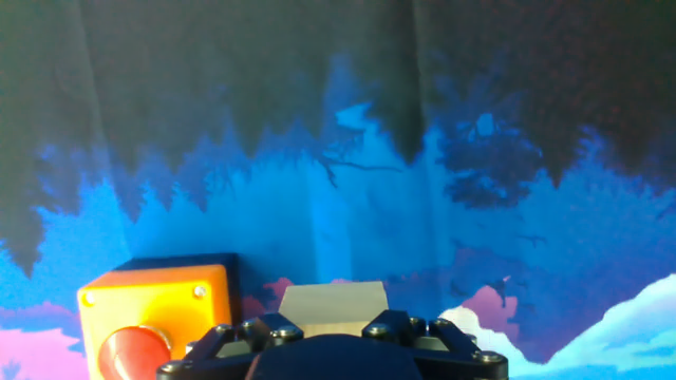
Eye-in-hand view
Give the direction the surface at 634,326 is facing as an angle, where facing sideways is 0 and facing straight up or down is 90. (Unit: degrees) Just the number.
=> 90
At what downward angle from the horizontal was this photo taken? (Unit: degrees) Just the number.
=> 81
